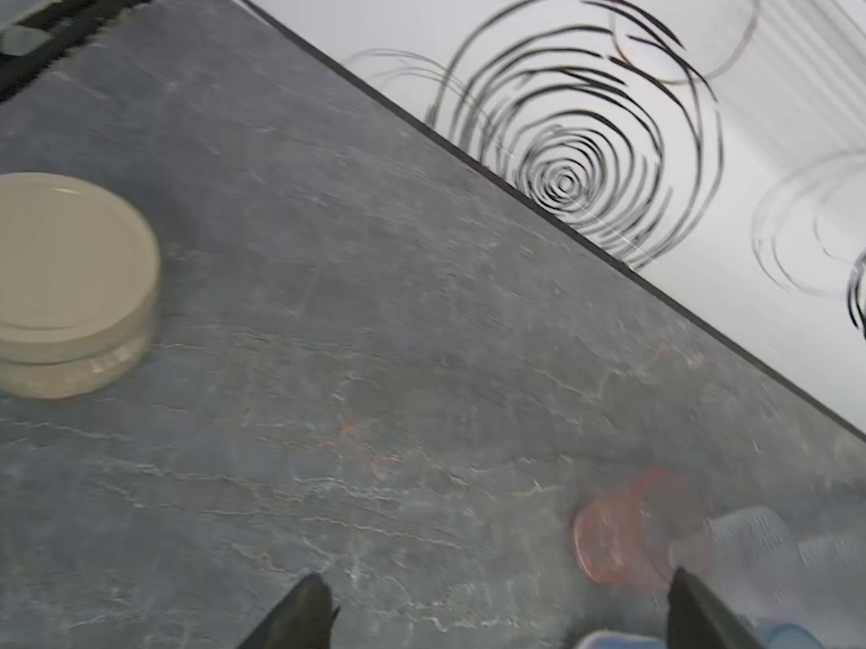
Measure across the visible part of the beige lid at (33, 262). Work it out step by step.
Physical span ~ 8.0 cm
Opposite edges: (33, 173), (33, 359)
Span in pixels = 359 - 173 = 186 px
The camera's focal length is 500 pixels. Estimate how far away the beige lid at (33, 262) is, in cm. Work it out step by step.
Distance = focal length * physical span / span in pixels = 500 * 8.0 / 186 = 21.5 cm
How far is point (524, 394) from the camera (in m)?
0.424
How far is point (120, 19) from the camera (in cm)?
36.8
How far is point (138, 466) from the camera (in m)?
0.262
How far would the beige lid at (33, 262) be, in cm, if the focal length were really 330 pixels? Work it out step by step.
Distance = focal length * physical span / span in pixels = 330 * 8.0 / 186 = 14.2 cm
